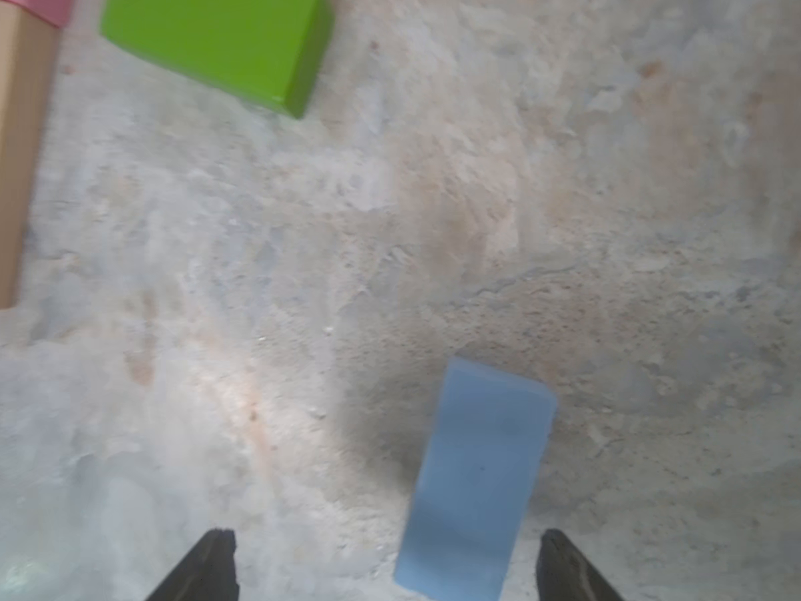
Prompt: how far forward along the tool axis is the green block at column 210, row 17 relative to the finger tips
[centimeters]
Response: About 8.1 centimeters.

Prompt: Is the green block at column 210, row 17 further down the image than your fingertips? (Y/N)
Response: N.

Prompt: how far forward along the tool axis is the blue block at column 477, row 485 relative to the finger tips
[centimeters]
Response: About 2.0 centimeters.

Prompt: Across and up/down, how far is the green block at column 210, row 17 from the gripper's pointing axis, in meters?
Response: Left: 0.049 meters and up: 0.096 meters.

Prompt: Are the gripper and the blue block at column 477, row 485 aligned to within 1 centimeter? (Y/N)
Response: N.

